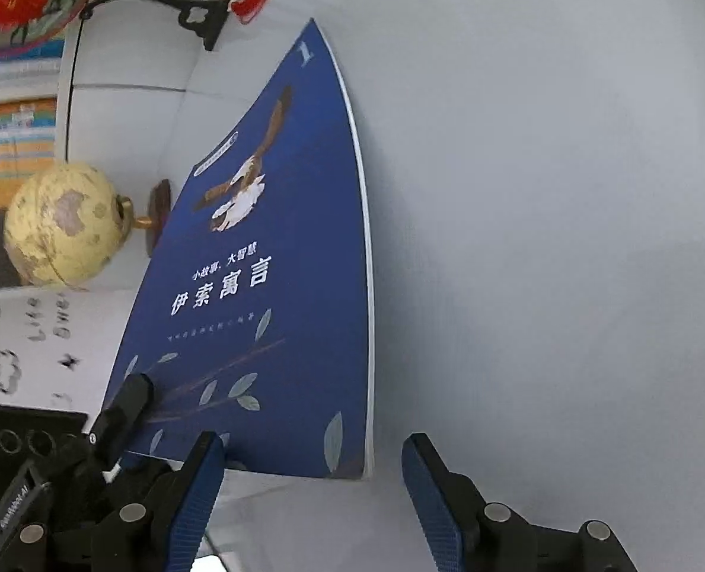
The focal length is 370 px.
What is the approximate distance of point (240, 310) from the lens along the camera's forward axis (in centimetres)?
14.2

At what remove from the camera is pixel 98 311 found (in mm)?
1668

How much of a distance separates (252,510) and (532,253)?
294 mm

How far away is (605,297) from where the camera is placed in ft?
0.26

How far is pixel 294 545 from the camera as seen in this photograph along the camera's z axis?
0.671 feet

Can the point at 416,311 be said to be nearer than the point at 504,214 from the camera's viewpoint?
No

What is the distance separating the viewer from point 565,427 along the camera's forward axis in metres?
0.09

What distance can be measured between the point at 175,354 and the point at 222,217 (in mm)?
80

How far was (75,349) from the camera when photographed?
58.36 inches

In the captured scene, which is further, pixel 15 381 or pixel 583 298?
pixel 15 381

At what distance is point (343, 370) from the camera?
104mm

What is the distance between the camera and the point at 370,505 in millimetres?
147

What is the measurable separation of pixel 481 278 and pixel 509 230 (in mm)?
18

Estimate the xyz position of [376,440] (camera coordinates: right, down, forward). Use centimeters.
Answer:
(1.1, 6.6, 14.6)

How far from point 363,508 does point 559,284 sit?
0.437 feet

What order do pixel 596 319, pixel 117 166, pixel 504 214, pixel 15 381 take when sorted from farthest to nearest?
pixel 15 381 → pixel 117 166 → pixel 504 214 → pixel 596 319

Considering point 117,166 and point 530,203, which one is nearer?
point 530,203

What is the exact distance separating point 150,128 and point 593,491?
0.63 metres

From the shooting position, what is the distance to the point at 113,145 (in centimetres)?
45.4

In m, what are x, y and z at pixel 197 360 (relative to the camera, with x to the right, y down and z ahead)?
(-0.065, 0.031, 0.142)

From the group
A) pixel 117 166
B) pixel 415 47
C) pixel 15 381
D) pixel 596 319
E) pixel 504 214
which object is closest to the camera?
pixel 596 319

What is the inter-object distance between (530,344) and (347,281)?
60mm

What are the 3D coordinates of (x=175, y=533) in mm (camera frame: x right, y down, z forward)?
(-38, 53, 59)
